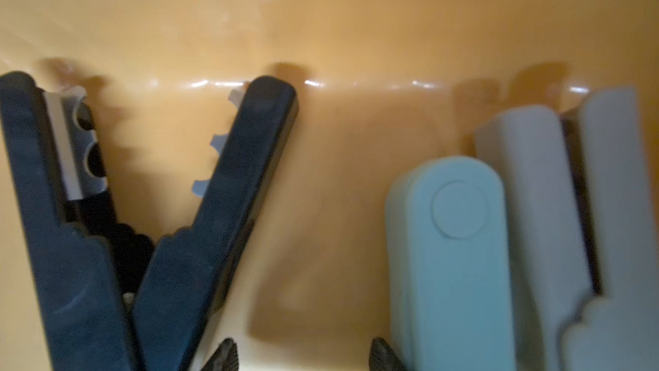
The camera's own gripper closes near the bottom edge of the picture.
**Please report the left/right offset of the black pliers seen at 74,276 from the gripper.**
79 millimeters left

